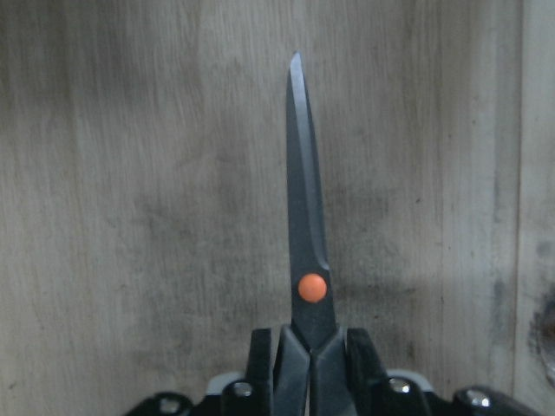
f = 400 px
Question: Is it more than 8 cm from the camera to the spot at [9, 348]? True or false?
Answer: True

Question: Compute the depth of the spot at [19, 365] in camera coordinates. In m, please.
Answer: 0.173

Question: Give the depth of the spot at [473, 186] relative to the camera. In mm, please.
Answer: 157

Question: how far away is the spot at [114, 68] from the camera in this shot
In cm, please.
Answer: 15.7

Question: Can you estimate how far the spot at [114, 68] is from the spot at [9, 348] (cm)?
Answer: 12.7

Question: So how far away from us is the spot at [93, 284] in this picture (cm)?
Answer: 17.0

